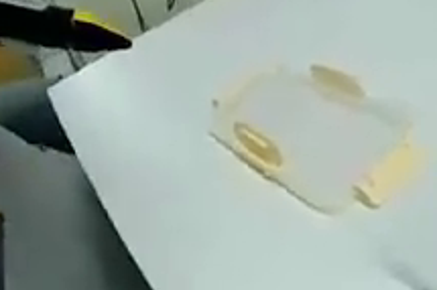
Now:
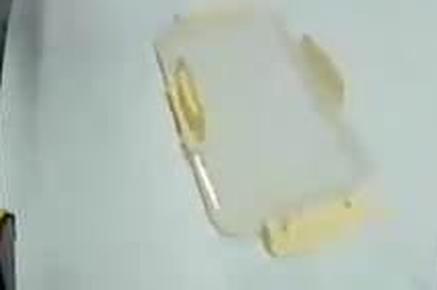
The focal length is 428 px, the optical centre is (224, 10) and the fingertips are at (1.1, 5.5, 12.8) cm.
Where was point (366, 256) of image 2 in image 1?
out of view
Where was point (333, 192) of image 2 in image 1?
[392, 145]
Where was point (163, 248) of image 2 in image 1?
[294, 243]
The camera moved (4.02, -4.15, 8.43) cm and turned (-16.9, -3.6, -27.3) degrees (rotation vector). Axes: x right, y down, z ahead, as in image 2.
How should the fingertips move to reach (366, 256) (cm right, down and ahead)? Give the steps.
In image 1: out of view, so can't triangulate
Depth ≈ 20.6 cm
Right of the camera ≈ 8.1 cm
Down from the camera ≈ 14.1 cm
Offset = (right, down, depth) − fingertips = (8.1, 14.1, 20.6) − (1.1, 5.5, 12.8) = (7.0, 8.6, 7.8) cm
If I closed now, would that point be between the fingertips? no
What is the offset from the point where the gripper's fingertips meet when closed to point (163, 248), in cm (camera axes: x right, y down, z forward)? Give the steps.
In image 1: (294, 243)
Lens distortion: large, but it has little effect on this depth
Corrected for the turn = (294, 243) rotated by (16.9, 3.6, 27.3) degrees = (236, 114)
Parallax in y = 114 − 248 = -134 px
Pixels from centre = 114 − 10 = 104 px
Depth = (focal length × move down − pixels from centre × move ahead) ÷ parallax = (428 × (-4.15) − 104 × 8.43) ÷ (-134) = (-1776.2 − 876.72) ÷ (-134) = -2652.92 ÷ (-134) = 19.8 cm
Right of the camera ≈ -3.2 cm
Down from the camera ≈ 12.5 cm
Offset = (right, down, depth) − fingertips = (-3.2, 12.5, 19.8) − (1.1, 5.5, 12.8) = (-4.3, 7.0, 7.0) cm
If I closed now, would that point be between the fingertips? no
